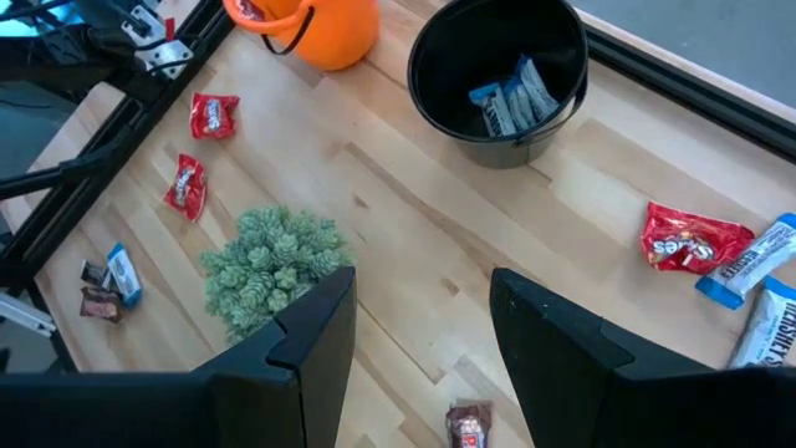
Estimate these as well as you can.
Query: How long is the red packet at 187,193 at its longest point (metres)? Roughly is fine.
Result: 0.07 meters
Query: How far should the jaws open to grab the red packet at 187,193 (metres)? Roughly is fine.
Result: 0.05 meters
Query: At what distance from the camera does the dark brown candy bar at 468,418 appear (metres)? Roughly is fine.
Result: 0.37 meters
